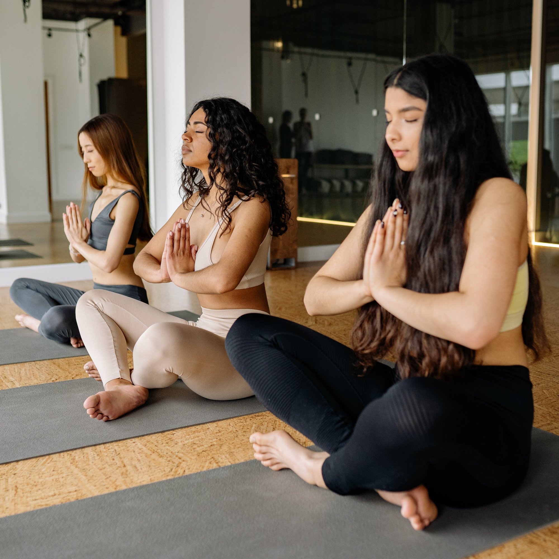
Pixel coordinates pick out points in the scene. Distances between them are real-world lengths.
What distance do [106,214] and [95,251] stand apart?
0.18 metres

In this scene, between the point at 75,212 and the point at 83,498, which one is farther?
the point at 75,212

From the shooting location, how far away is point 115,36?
4.73 meters

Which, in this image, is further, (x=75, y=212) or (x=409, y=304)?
(x=75, y=212)

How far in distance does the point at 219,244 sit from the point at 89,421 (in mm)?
674

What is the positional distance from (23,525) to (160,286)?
323 centimetres

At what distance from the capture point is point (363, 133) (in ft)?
19.8

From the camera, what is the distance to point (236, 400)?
7.02ft

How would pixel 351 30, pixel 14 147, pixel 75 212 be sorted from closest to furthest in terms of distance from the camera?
pixel 75 212 → pixel 14 147 → pixel 351 30

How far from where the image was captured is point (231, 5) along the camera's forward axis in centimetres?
505

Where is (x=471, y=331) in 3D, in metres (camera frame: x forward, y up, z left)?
(1.20, -0.10, -0.36)

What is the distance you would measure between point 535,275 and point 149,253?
1339mm

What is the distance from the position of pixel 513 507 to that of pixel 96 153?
2109mm

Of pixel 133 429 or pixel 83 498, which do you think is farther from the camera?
pixel 133 429

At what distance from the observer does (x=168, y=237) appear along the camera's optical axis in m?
1.98

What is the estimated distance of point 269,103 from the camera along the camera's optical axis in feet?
18.2

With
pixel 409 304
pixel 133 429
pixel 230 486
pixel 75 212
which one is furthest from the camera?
pixel 75 212

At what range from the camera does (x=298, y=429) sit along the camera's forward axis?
1.48 meters

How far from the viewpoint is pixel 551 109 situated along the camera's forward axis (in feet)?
21.2

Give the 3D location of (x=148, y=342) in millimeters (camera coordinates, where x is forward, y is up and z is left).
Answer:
(1898, -188, 389)

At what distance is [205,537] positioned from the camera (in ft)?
4.22

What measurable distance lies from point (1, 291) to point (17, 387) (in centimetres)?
230

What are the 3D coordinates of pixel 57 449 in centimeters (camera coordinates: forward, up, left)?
(174, -46, 60)
